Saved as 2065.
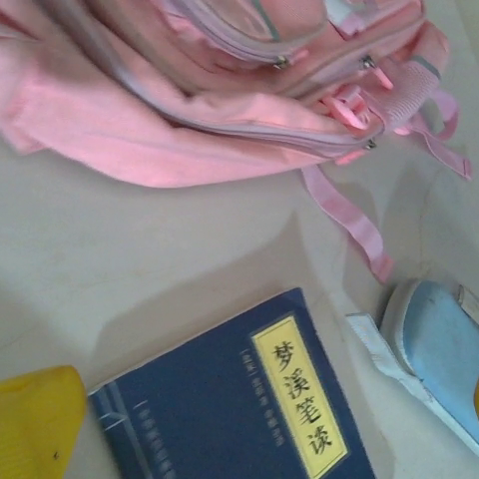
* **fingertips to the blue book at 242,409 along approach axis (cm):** 8.0
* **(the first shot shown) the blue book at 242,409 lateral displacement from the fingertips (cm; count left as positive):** +1.8
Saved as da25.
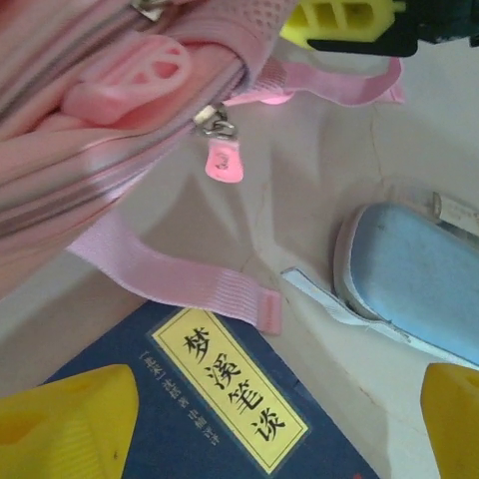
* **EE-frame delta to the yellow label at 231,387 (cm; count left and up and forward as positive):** [+2.3, -8.3, +7.8]
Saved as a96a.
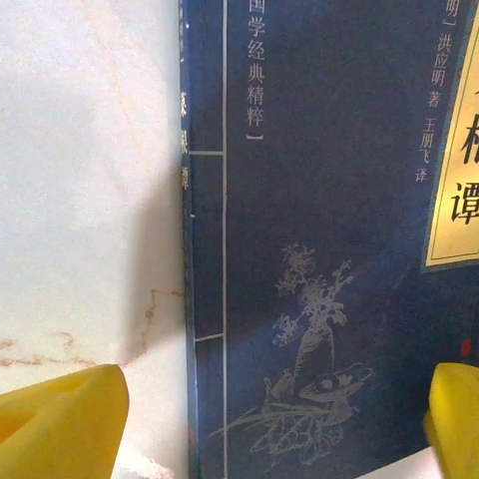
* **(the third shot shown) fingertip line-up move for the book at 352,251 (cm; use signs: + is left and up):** [-2.3, +1.7]
